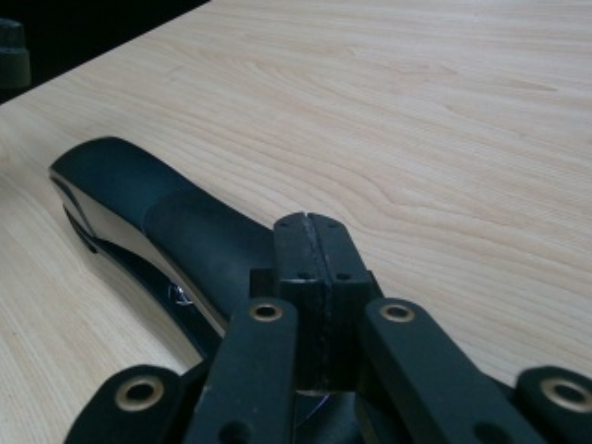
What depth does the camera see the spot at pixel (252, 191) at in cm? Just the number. 26.7
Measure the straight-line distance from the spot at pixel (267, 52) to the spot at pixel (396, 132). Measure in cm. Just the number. 20.4
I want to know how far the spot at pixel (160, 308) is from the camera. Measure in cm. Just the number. 20.9
